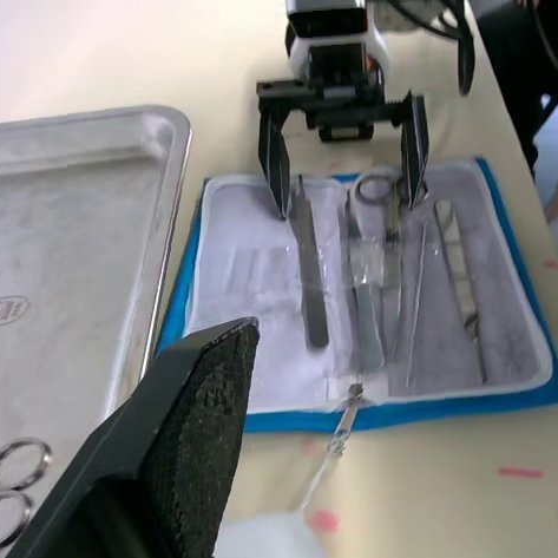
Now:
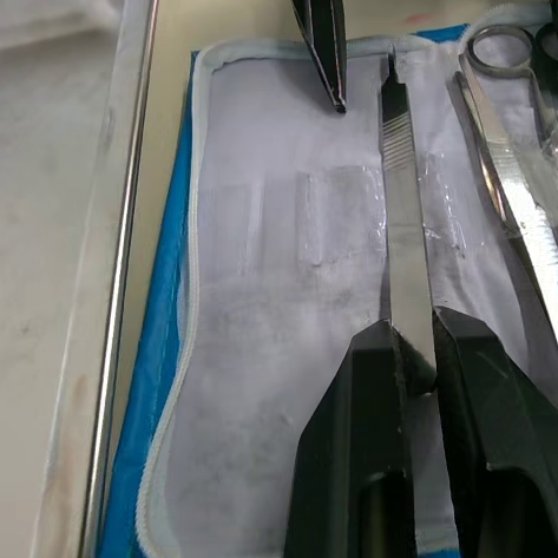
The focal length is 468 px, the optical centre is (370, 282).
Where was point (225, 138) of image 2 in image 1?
[219, 228]
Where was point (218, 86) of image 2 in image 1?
[217, 199]
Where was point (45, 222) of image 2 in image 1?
[114, 266]
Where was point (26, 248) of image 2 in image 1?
[103, 279]
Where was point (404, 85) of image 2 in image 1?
[318, 205]
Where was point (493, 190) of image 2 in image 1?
[347, 265]
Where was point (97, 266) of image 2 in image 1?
[145, 289]
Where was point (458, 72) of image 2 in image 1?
[347, 201]
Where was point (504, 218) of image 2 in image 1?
[354, 278]
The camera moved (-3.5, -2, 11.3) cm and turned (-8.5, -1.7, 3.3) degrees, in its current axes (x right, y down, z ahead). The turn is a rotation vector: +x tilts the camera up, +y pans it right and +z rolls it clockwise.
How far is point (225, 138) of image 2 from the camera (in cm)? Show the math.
Match in image 1: (219, 228)
Lens distortion: small
Without the rotation = (219, 228) rotated by (8.5, 1.7, -3.3) degrees = (225, 165)
Shift in y = 165 - 138 = 27 px
Pixels from centre = 165 - 282 = -117 px
Depth = (focal length × move down - pixels from centre × move ahead) / shift = (468 × (-2) - (-117) × 11.3) / 27 = (-936 - (-1322.1)) / 27 = 386.1 / 27 = 14.3 cm
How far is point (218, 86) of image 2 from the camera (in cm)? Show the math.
Match in image 1: (217, 199)
Lens distortion: small
Without the rotation = (217, 199) rotated by (8.5, 1.7, -3.3) degrees = (220, 135)
Shift in y = 135 - 86 = 49 px
Pixels from centre = 135 - 282 = -147 px
Depth = (focal length × move down - pixels from centre × move ahead) / shift = (468 × (-2) - (-147) × 11.3) / 49 = (-936 - (-1661.1)) / 49 = 725.1 / 49 = 14.8 cm
